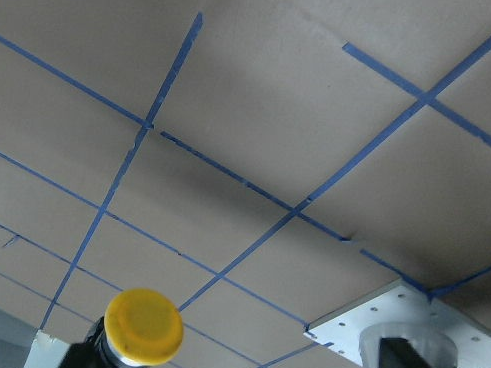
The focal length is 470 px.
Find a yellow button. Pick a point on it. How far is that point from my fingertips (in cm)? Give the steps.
Where the fingertips would meet: pixel (234, 350), depth ~ 16.0 cm
Yellow button: pixel (143, 322), depth ~ 28.7 cm
Ahead = object depth - fingertip depth = 28.7 - 16.0 = 12.7 cm
Right of the fingertips ~ -4.7 cm
Down from the fingertips ~ 2.8 cm
Straight-line distance = sqrt(ahead**2 + right**2 + down**2) = sqrt(12.7**2 + (-4.7)**2 + 2.8**2) = 13.8 cm
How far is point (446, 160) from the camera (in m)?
0.521
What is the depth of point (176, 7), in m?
0.491
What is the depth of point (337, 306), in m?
0.793
